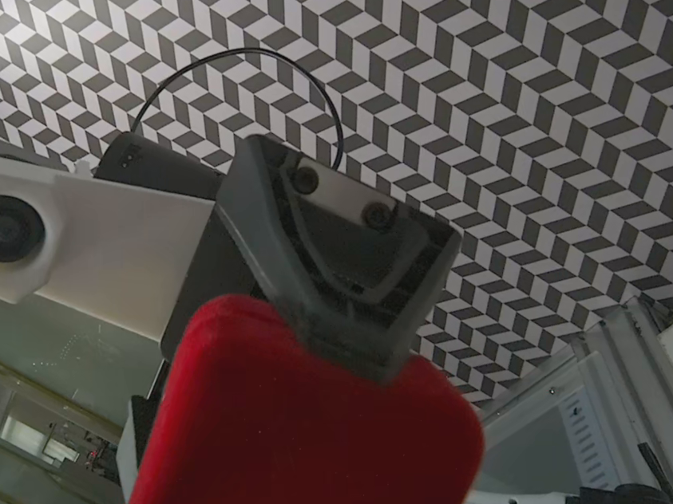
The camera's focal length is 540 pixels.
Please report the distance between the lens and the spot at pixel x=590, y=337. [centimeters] ~67.3 cm
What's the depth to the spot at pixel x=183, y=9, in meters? ~0.495 m
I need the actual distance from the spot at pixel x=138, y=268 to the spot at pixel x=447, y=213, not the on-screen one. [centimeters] ~47.8 cm
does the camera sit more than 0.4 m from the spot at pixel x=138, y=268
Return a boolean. False
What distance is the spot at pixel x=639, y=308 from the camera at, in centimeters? ~64.3 cm
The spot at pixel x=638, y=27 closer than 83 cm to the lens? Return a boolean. True
